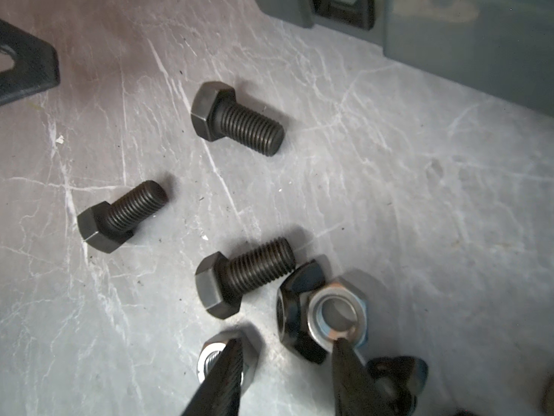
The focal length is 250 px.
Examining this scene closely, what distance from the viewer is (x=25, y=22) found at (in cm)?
21.2

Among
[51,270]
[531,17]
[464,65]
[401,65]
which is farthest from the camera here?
[51,270]

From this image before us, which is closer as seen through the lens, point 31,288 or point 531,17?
point 531,17

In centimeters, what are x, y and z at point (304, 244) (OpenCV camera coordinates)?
(1.3, 1.6, 11.7)

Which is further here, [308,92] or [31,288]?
[31,288]

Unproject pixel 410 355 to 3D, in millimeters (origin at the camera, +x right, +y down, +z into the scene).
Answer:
(53, 54, 98)

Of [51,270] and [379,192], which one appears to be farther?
[51,270]

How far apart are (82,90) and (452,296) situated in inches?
9.57

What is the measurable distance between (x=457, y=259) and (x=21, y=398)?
0.266 m

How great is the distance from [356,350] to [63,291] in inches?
7.11

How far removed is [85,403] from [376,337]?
0.558ft

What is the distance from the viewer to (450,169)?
0.099m

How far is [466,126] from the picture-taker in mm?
98

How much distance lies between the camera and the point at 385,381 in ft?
0.300

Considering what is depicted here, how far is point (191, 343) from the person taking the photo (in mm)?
133

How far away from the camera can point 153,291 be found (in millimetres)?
144

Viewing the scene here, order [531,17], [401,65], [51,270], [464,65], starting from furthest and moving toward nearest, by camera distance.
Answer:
[51,270]
[401,65]
[464,65]
[531,17]

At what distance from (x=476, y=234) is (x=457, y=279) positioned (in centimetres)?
1.7

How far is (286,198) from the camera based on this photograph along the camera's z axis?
0.122 m

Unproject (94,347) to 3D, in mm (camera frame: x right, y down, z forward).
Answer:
(-108, 77, 155)

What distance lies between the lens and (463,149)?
0.098 m

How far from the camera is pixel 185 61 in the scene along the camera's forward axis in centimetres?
15.1

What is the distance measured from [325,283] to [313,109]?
0.248ft
